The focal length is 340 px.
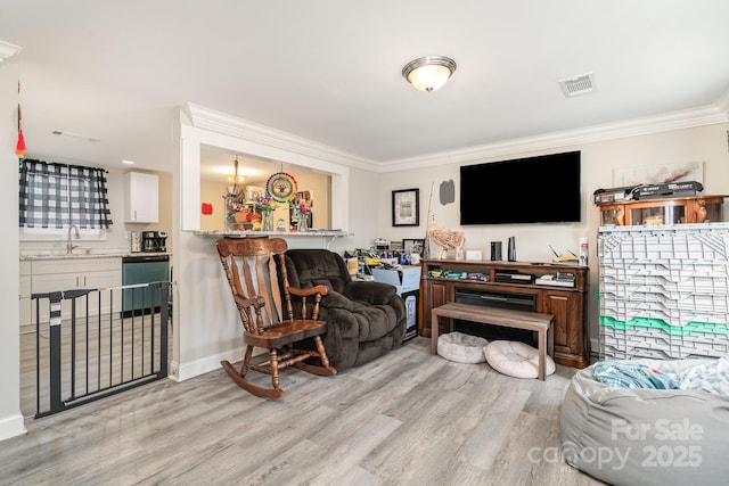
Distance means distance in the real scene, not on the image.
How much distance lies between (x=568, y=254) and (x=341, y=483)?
3215mm

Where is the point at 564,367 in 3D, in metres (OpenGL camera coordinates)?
(1.86, -1.16, -3.17)

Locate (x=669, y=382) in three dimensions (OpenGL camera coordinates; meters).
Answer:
(1.80, -0.83, -2.01)

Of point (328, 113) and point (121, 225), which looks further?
point (121, 225)

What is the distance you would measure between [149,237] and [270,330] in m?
4.04

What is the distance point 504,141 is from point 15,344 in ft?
14.9

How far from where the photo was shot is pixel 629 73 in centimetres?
233

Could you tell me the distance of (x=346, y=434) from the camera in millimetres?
2059

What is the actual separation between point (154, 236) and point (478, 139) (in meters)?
5.24

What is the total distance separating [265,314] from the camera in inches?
142

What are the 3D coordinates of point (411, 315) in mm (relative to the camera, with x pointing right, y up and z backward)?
(564, -870, -4059)

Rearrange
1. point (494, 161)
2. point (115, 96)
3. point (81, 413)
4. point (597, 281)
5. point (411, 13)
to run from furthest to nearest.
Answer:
point (494, 161)
point (597, 281)
point (115, 96)
point (81, 413)
point (411, 13)

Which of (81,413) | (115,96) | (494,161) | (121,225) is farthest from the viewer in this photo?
(121,225)

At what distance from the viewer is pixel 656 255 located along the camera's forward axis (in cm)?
270

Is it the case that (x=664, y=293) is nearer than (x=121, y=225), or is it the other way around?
(x=664, y=293)

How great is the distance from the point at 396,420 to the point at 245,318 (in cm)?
141

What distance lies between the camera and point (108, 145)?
412 cm

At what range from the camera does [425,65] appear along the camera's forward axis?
217 centimetres

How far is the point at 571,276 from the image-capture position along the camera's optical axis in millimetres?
3223

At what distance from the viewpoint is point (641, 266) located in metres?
2.77

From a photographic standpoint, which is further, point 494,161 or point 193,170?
point 494,161

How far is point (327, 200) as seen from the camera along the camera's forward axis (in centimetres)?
484

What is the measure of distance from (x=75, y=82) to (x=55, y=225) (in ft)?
11.4
